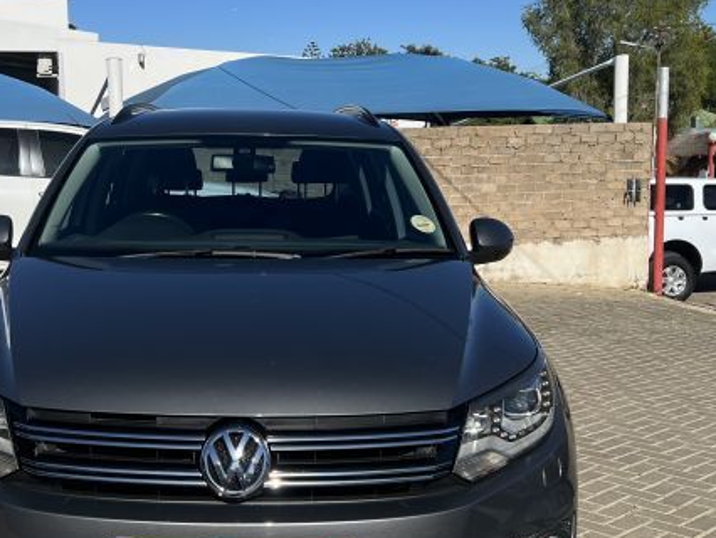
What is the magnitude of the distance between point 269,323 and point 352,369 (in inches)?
12.4

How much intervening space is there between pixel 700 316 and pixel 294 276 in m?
8.55

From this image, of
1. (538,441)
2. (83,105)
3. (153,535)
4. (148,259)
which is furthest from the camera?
(83,105)

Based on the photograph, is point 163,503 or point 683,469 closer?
point 163,503

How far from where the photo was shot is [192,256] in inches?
129

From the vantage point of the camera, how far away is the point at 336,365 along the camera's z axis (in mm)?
2445

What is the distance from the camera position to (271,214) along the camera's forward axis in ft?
12.0

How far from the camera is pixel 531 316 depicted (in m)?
9.98

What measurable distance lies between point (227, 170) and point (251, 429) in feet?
5.76

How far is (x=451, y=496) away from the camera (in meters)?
2.36

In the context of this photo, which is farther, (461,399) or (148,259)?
(148,259)

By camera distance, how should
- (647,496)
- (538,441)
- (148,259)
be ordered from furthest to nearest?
(647,496) → (148,259) → (538,441)

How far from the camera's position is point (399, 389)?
2.42 meters

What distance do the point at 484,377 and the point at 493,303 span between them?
2.09 feet

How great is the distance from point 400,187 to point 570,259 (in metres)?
9.24

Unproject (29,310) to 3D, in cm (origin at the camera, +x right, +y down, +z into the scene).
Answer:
(-96, 12, 271)

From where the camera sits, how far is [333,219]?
368 centimetres

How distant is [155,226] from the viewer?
3493 mm

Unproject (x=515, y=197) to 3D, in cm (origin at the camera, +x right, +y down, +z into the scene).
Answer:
(205, -95, 1273)

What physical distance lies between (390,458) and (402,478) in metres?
0.05

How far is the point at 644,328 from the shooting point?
965 centimetres

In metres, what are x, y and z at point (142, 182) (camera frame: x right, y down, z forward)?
(-0.86, -0.34, 3.71)

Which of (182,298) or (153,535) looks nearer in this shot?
(153,535)
